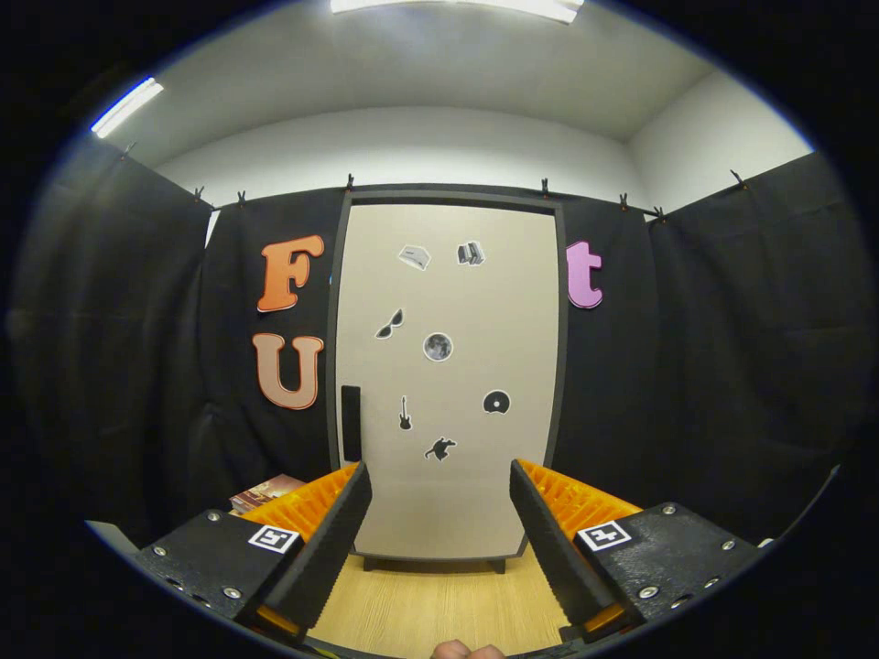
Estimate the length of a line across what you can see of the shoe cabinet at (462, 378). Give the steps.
Actual span: about 35.7 cm
Endpoints: (333, 372), (563, 384)
Apparent span = sqrt((563 - 333)^2 + (384 - 372)^2) = 230 px
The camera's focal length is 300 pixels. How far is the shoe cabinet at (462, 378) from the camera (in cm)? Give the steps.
Depth = focal length * actual span / apparent span = 300 * 35.7 / 230 = 46.6 cm
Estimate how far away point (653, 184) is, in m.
1.194
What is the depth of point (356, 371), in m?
0.438
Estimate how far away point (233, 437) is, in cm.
90.8
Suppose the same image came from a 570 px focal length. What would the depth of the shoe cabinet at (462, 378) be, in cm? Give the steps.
Depth = focal length * actual span / apparent span = 570 * 35.7 / 230 = 88.5 cm
